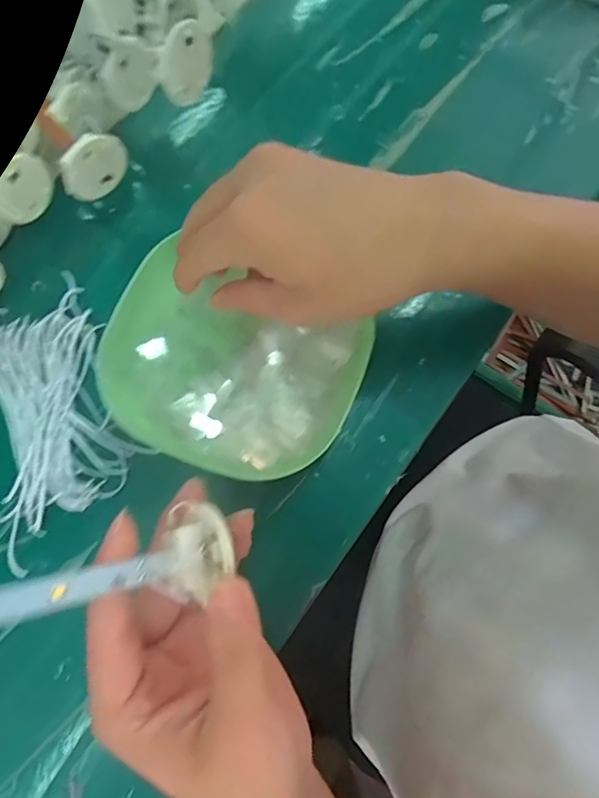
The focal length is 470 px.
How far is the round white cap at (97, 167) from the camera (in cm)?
27.6
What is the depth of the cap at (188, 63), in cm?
25.7
